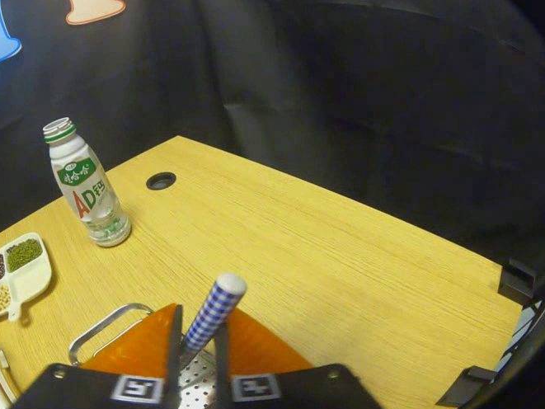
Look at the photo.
Measure the straight-line distance from the surface at [236, 23] to the plastic drink bottle seen at [86, 186]. Answer in millimeters.
Answer:
678 mm
Tell me the distance from the camera to the surface at [160, 249]. Answer in millimeters.
Answer:
304 mm
Depth to the plastic drink bottle seen at [86, 186], please. Answer in millimeters.
Answer:
238 mm
Tell me the distance from the camera to the wooden table seen at [327, 265]. Answer in millimeters.
Answer:
270 mm
The surface at [251, 25] from the wooden table seen at [327, 265], distance? Answer in millimeters.
Answer:
706 mm
How long would a straight line from the surface at [58, 353] to the surface at [260, 301] be? Answer in millimeters.
Answer:
224 mm
The surface at [160, 249] and the surface at [357, 373]: distance? Answer in millimeters.
Answer:
268 mm
Which object, the surface at [260, 301] or the surface at [357, 373], has more distance to the camera?
Answer:
the surface at [260, 301]
